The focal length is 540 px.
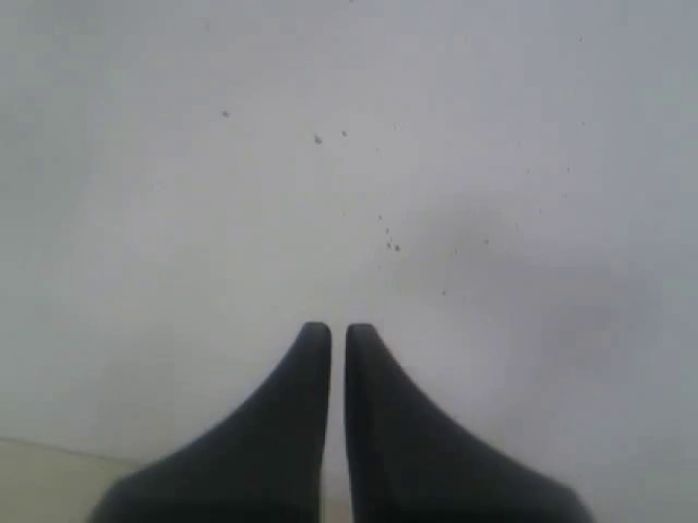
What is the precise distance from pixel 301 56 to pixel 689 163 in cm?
36.8

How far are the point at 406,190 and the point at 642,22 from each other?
247 mm

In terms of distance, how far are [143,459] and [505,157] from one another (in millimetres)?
514

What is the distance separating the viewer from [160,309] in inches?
22.33

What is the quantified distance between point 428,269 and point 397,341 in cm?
8.5

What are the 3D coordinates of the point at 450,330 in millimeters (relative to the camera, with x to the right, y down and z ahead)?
(107, 96, 555)

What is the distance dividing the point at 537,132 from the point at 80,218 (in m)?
0.452

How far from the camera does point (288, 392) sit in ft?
0.273

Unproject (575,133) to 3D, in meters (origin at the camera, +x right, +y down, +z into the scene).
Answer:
(0.208, -0.095, 0.494)

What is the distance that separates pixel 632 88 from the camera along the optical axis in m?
0.481

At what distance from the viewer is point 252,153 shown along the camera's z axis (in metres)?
0.520

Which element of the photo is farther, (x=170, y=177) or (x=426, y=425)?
(x=170, y=177)

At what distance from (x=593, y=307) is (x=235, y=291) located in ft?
1.191

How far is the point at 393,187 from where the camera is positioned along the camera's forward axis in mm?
520

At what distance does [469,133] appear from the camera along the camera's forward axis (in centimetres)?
50.1

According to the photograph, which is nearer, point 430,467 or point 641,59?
point 430,467

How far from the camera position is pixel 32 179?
535 mm

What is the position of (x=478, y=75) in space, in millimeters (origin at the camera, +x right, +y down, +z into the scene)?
(118, -146, 486)

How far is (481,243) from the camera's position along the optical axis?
0.528 meters

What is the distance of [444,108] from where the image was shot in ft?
1.628

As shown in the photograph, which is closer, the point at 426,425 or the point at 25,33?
the point at 426,425
